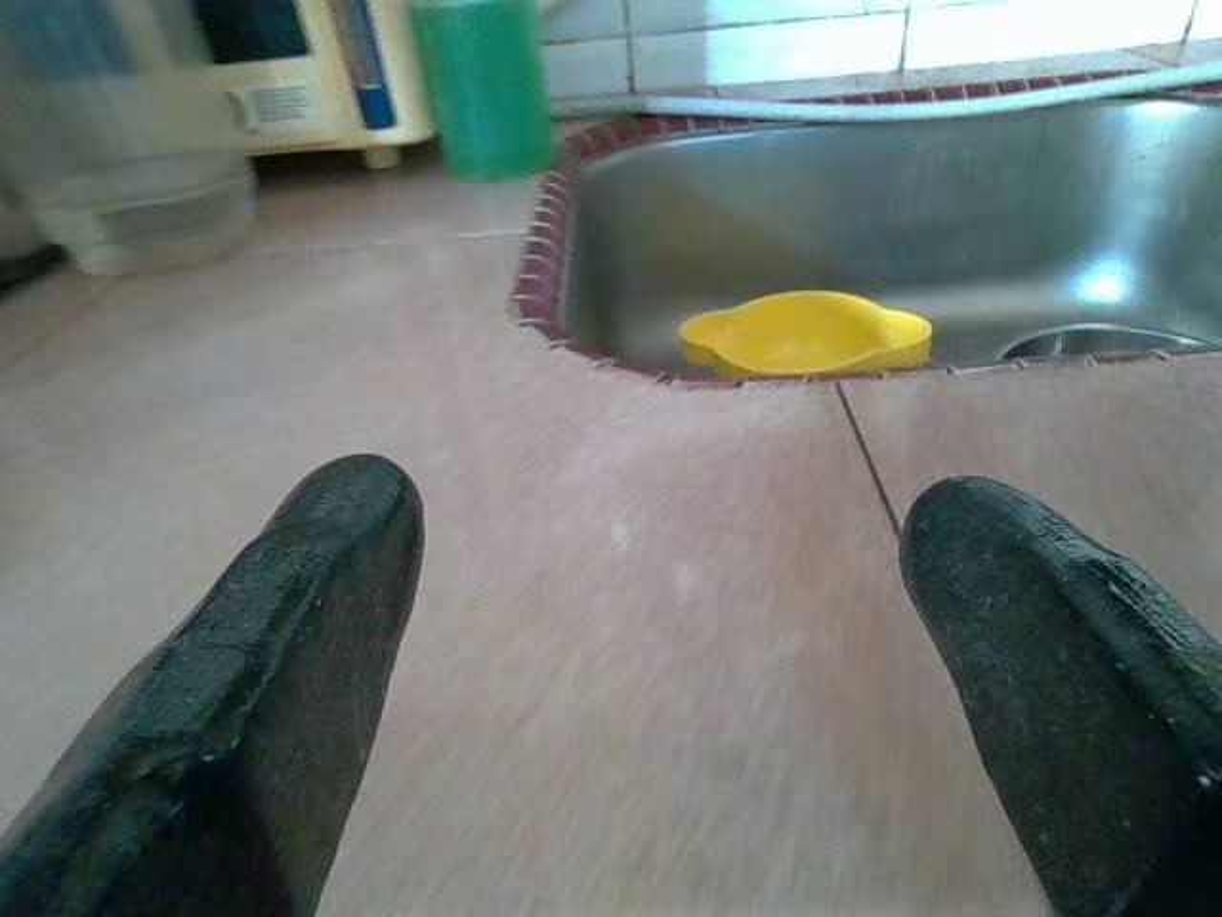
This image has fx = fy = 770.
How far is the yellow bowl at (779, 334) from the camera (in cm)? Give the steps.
Physical span ≈ 14.0 cm
Endpoints: (682, 342), (928, 323)
Apparent span = √((928 - 682)² + (342 - 323)²) = 247 px
Distance = focal length × physical span / apparent span = 770 × 14.0 / 247 = 43.6 cm
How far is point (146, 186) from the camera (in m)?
0.333
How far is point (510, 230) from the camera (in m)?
0.346
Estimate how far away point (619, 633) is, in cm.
15.4
